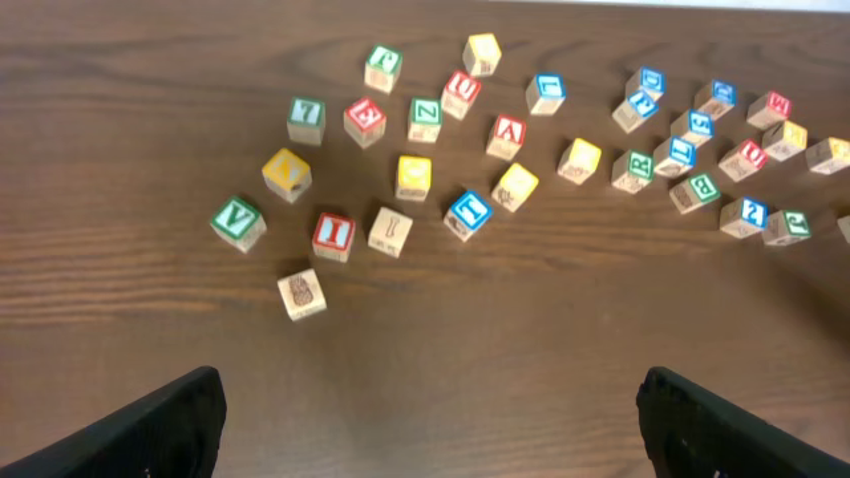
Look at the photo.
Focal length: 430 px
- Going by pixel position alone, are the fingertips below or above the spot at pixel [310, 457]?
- above
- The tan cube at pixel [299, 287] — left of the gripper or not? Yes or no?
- yes
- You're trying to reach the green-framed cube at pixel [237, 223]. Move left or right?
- left
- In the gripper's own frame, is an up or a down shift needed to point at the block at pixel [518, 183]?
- down
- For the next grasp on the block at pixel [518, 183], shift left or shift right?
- right
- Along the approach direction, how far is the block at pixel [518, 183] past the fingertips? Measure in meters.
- 0.325 m
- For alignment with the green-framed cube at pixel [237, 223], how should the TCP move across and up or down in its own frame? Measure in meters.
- left by 0.157 m, down by 0.071 m
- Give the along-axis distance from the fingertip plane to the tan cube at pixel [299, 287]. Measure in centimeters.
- 22.2 cm
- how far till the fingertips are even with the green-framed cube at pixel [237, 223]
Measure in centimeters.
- 25.1 cm
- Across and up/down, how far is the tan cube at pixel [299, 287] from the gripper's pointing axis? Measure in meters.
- left by 0.103 m, down by 0.114 m
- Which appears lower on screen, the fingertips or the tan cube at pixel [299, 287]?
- the fingertips
